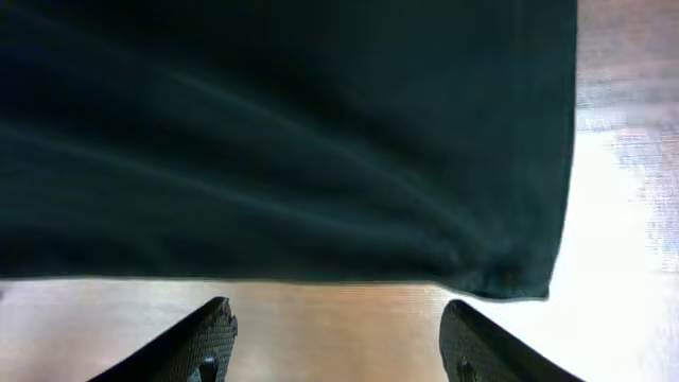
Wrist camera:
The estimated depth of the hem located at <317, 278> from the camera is 19.4 centimetres.
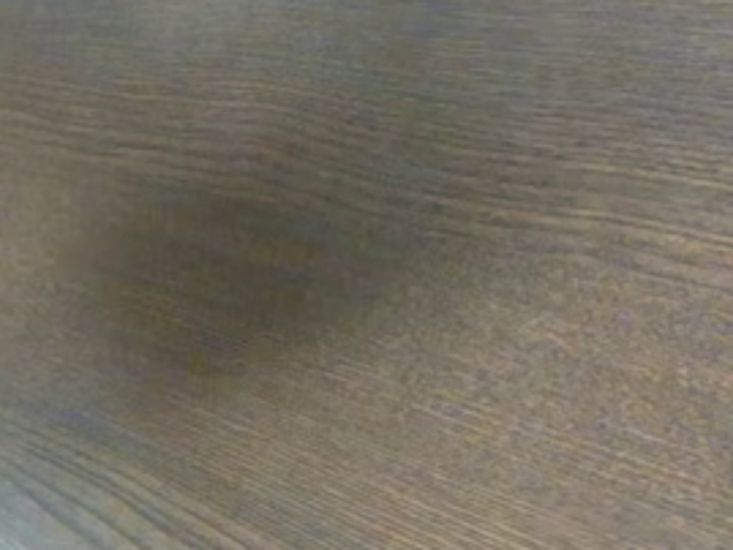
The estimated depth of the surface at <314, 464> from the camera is 33.3 centimetres.
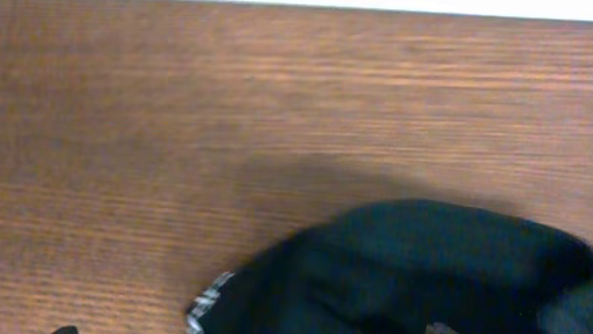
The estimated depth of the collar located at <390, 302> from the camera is 14.6 centimetres.
